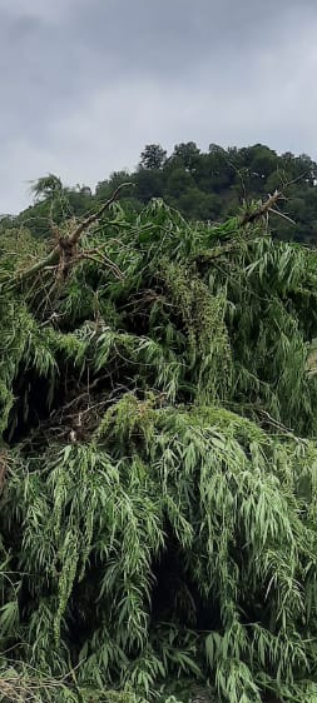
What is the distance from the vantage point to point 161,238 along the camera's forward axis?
5.55m

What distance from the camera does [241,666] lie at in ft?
13.4

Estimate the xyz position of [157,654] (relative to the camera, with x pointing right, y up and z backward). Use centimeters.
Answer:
(0, -153, -432)

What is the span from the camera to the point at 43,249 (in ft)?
16.7

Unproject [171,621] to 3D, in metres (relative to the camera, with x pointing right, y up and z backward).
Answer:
(0.07, -1.39, -4.44)

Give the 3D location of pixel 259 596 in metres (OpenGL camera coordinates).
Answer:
(0.51, -1.24, -4.41)

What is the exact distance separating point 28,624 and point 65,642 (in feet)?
0.68

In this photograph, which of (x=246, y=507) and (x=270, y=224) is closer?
(x=246, y=507)

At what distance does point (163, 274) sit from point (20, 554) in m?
1.91

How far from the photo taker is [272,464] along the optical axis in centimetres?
459

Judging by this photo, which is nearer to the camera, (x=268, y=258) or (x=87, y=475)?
(x=87, y=475)

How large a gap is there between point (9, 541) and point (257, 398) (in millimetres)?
1899

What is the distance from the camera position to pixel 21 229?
5.40 meters

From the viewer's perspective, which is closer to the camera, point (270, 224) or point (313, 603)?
point (313, 603)

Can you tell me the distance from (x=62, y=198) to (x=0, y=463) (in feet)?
5.80

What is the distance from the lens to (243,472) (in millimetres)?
4268

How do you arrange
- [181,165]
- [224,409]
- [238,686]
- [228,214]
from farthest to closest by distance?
[181,165], [228,214], [224,409], [238,686]

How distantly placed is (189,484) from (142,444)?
400 mm

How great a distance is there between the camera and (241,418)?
4.73 m

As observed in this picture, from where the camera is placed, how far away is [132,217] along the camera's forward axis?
601cm

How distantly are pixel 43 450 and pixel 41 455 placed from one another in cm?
12

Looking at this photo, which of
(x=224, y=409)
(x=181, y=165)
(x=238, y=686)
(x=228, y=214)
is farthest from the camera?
(x=181, y=165)

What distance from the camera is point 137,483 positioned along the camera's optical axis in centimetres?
424
